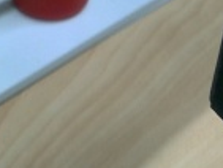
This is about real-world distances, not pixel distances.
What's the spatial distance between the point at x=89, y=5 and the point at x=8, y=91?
11.9 centimeters
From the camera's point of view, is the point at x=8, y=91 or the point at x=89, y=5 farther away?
the point at x=89, y=5
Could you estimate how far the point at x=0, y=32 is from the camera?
27.5 centimeters
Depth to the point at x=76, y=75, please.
27.8 centimeters
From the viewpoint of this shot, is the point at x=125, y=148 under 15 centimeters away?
no
